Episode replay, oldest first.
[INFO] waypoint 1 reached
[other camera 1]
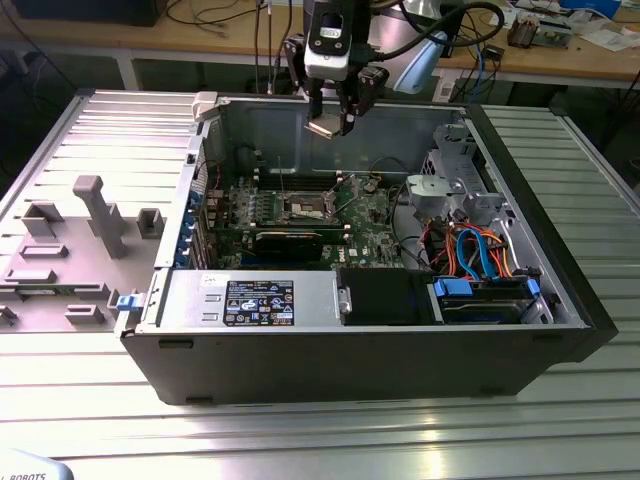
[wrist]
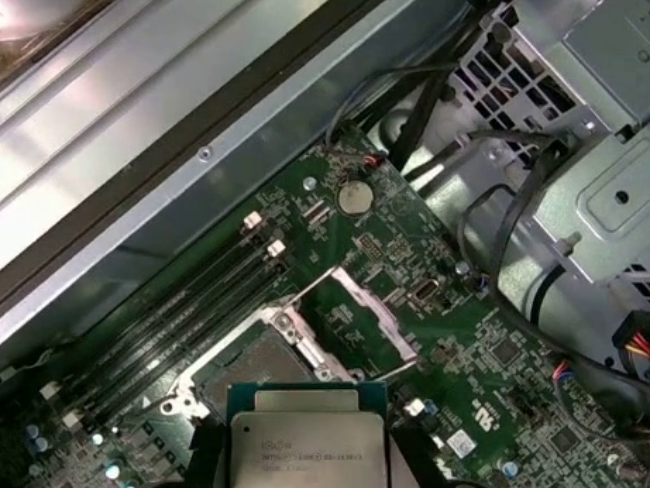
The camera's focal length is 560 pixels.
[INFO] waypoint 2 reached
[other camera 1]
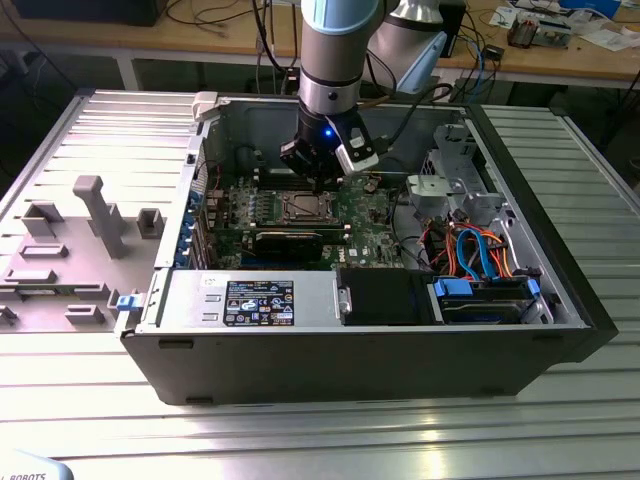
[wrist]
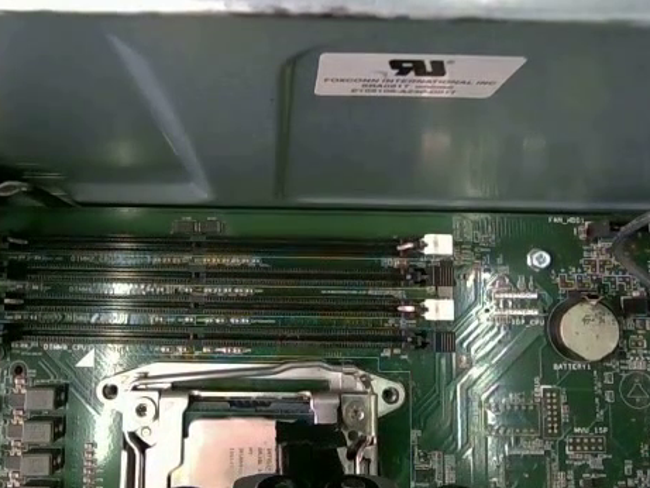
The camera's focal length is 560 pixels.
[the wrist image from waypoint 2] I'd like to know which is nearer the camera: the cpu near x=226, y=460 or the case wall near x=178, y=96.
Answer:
It's the case wall.
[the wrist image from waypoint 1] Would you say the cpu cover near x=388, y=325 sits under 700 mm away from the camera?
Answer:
Yes.
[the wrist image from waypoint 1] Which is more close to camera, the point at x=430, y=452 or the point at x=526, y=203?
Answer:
The point at x=430, y=452 is nearer.
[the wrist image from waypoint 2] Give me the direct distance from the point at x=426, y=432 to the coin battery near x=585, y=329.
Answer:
Roughly 63 mm in a straight line.
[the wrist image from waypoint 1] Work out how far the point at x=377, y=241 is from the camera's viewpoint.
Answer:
Its depth is about 329 mm.
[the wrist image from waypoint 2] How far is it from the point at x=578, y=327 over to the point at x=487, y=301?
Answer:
Close to 30 mm.
